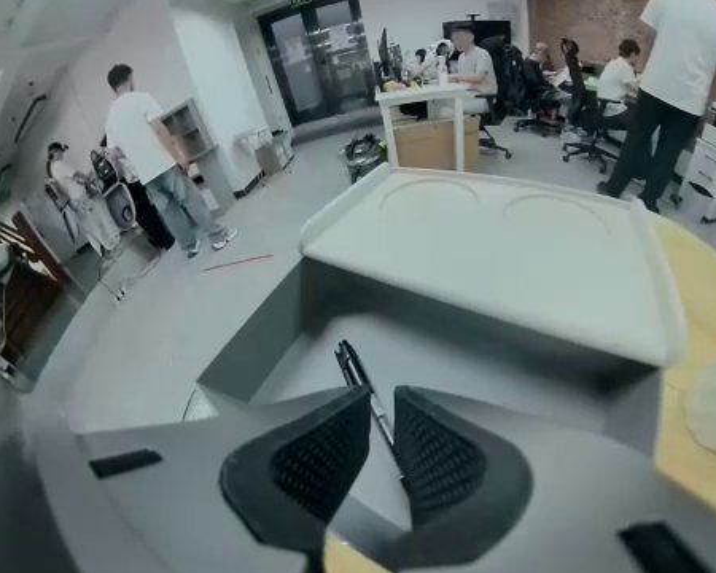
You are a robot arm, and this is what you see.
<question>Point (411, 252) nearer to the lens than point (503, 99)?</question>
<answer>yes</answer>
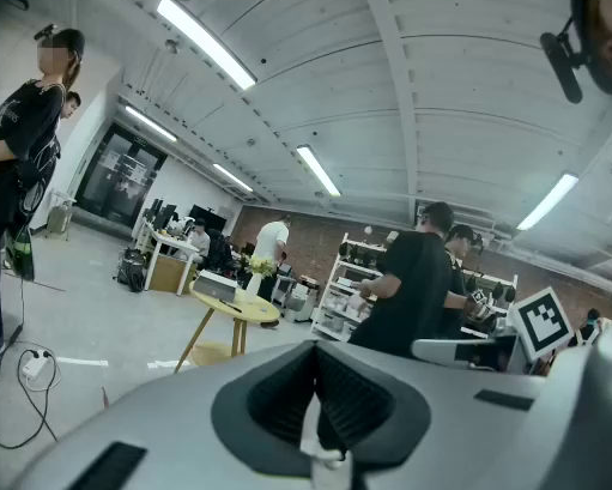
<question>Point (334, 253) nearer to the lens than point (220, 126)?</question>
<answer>no</answer>
